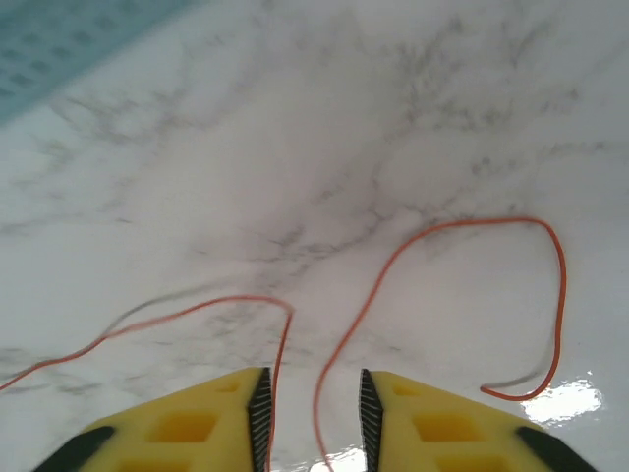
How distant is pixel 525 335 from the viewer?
15.8cm

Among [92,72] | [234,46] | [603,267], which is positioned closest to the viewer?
[603,267]

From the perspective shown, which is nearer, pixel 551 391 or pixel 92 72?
pixel 551 391

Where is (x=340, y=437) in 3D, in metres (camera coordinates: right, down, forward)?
(0.012, 0.092, 0.180)

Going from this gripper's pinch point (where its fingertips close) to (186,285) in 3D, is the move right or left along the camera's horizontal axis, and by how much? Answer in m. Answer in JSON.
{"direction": "left", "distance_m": 0.067}

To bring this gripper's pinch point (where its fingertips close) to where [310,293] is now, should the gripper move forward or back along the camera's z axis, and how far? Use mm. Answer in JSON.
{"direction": "forward", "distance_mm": 91}

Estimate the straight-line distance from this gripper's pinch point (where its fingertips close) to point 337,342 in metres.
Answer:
0.088

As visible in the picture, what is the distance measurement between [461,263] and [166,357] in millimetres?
156

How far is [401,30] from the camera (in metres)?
0.172

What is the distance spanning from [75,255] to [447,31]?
0.743 feet

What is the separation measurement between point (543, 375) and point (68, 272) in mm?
249

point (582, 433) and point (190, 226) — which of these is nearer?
point (582, 433)

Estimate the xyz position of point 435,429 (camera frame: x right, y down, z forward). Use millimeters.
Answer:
(23, 36, 73)

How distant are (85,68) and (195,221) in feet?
0.358

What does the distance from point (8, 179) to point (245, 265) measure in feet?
0.551

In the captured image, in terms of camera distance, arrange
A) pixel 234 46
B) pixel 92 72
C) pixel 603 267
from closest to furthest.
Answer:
pixel 603 267
pixel 234 46
pixel 92 72

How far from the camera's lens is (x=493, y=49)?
0.162 m

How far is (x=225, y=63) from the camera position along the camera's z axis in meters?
0.196

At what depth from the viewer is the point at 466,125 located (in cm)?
16.5

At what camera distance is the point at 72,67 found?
20.9 cm

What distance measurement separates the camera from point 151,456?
0.059 metres

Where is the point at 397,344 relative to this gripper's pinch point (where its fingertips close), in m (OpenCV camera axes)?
(0.037, 0.012, 0.079)

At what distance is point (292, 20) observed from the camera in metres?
0.186

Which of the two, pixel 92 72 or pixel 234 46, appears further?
pixel 92 72

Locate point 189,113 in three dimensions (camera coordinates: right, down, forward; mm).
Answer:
(-66, -66, 202)

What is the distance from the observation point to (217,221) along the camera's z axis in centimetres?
19.7

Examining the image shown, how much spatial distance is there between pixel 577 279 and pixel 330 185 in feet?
0.358
